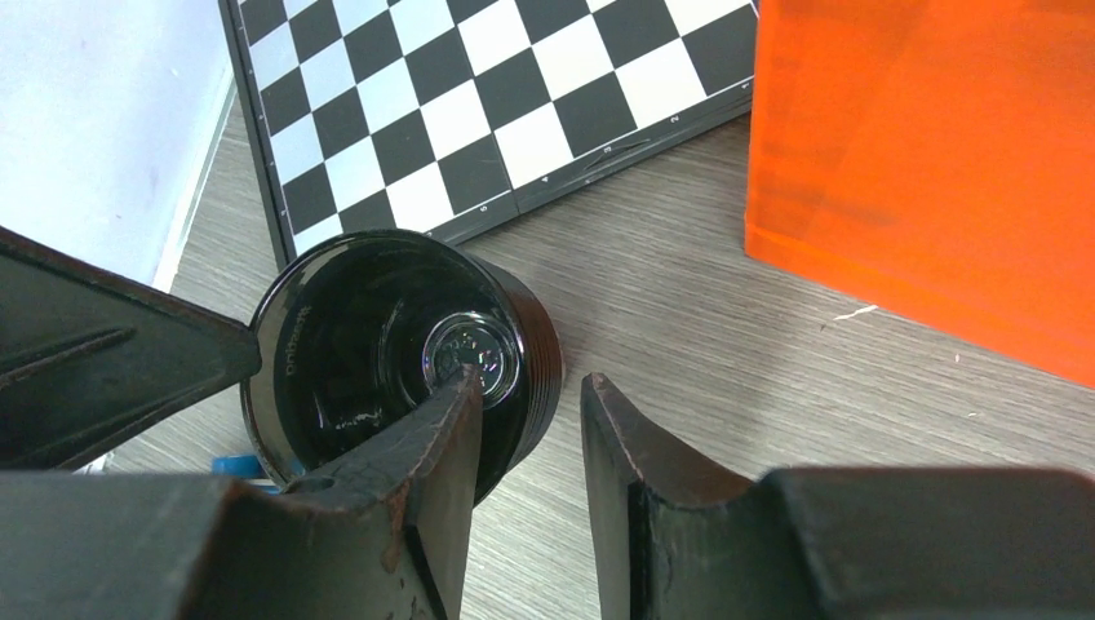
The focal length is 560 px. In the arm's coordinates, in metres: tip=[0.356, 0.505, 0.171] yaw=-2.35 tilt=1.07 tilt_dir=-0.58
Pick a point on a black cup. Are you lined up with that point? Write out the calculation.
Black cup: pixel (389, 309)
Going straight down, the gripper lands at: (537, 385)
Gap right in the image ~ -0.071 m
Gap up in the image ~ 0.032 m
Image right, in the arm's axes = (cos(yaw), sin(yaw)) = (cos(-2.35), sin(-2.35)) = (-0.703, -0.711)
Image up, in the arm's axes = (-sin(yaw), cos(yaw)) = (0.711, -0.703)
Move = gap right * image right + gap up * image up = -0.071 * (-0.703, -0.711) + 0.032 * (0.711, -0.703) = (0.073, 0.028) m
Goal = tip + move = (0.356, 0.505) + (0.073, 0.028) = (0.429, 0.533) m
Distance to move = sqrt(0.073**2 + 0.028**2) = 0.078 m
Lined up (within 0.02 m)? 0.078 >= 0.02, so no
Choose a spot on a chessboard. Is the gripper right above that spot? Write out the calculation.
Chessboard: pixel (439, 110)
Going straight down, the gripper lands at: (537, 385)
Gap right in the image ~ -0.099 m
Gap up in the image ~ 0.161 m
Image right, in the arm's axes = (cos(yaw), sin(yaw)) = (cos(-2.35), sin(-2.35)) = (-0.703, -0.711)
Image up, in the arm's axes = (-sin(yaw), cos(yaw)) = (0.711, -0.703)
Move = gap right * image right + gap up * image up = -0.099 * (-0.703, -0.711) + 0.161 * (0.711, -0.703) = (0.184, -0.043) m
Goal = tip + move = (0.356, 0.505) + (0.184, -0.043) = (0.540, 0.462) m
Distance to move = sqrt(0.184**2 + (-0.043)**2) = 0.189 m
Lined up (within 0.02 m)? 0.189 >= 0.02, so no
